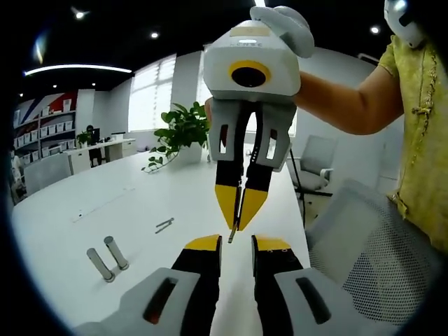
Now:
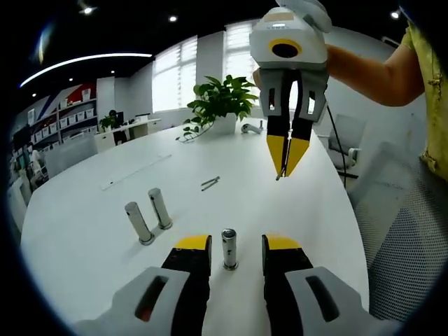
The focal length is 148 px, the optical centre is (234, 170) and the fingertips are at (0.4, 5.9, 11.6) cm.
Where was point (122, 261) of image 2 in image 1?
[90, 293]
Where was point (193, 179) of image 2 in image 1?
[151, 218]
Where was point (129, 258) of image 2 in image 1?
[95, 291]
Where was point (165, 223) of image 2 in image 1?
[122, 265]
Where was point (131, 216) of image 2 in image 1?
[92, 259]
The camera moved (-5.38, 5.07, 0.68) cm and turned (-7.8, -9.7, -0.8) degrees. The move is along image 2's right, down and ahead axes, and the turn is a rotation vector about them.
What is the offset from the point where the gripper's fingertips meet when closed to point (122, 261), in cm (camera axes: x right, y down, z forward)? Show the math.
In image 1: (90, 293)
Lens distortion: too large to triangulate
Depth ≈ 12.9 cm
Right of the camera ≈ -15.2 cm
Down from the camera ≈ 12.4 cm
Offset = (right, down, depth) - fingertips = (-15.2, 12.4, 12.9) - (0.4, 5.9, 11.6) = (-15.6, 6.5, 1.3) cm
Between the fingers? no
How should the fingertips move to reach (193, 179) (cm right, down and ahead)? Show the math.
In image 1: (151, 218)
Lens distortion: too large to triangulate
Depth ≈ 34.8 cm
Right of the camera ≈ -9.8 cm
Down from the camera ≈ 2.2 cm
Offset = (right, down, depth) - fingertips = (-9.8, 2.2, 34.8) - (0.4, 5.9, 11.6) = (-10.2, -3.7, 23.2) cm
Between the fingers? no
